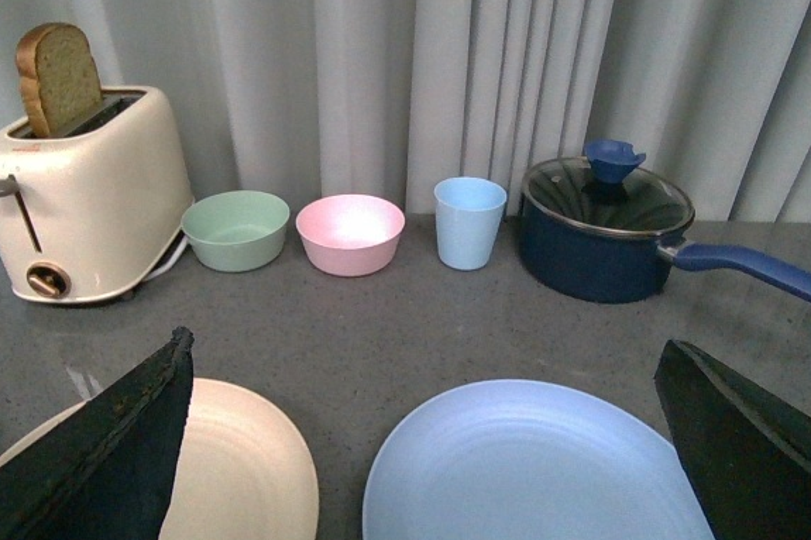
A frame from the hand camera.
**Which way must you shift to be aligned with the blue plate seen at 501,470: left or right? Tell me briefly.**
Measured against the claw, the blue plate seen at 501,470 lies right.

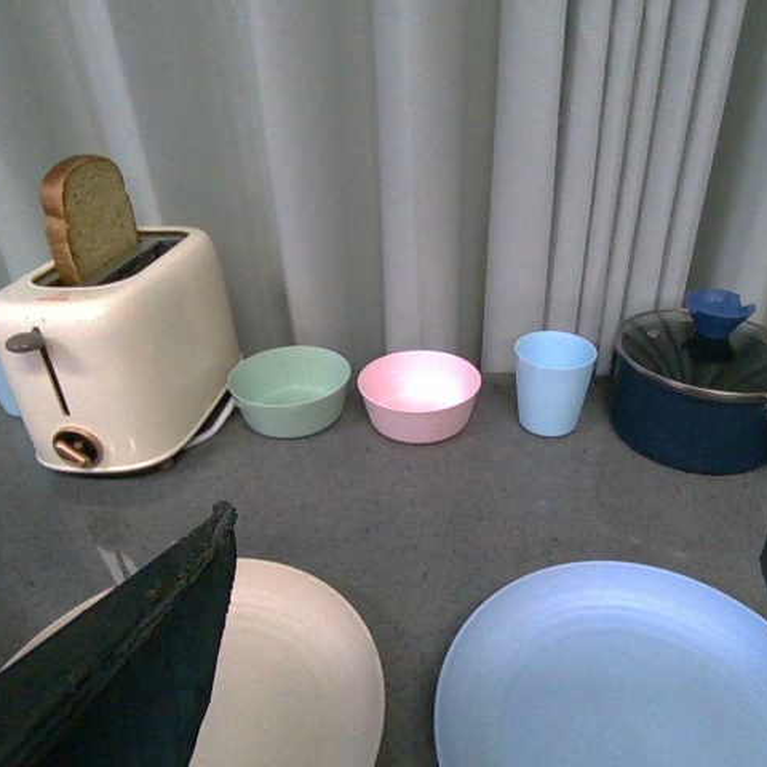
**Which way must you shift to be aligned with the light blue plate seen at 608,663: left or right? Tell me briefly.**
Measured against the claw, the light blue plate seen at 608,663 lies right.

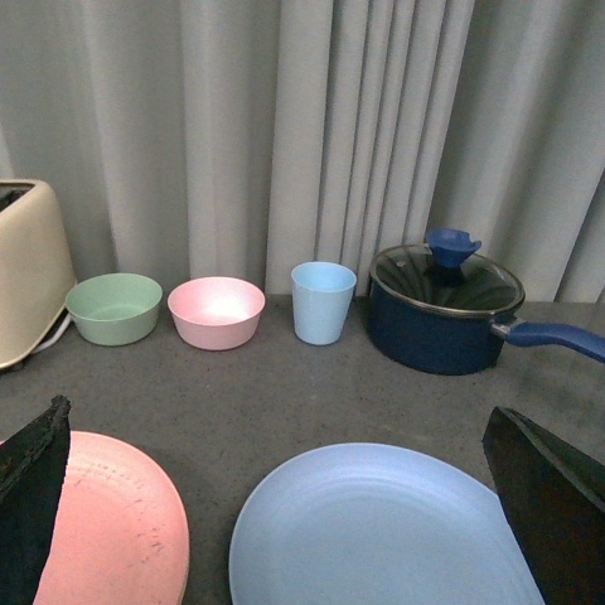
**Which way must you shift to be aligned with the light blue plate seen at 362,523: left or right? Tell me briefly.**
Measured against the claw, the light blue plate seen at 362,523 lies right.

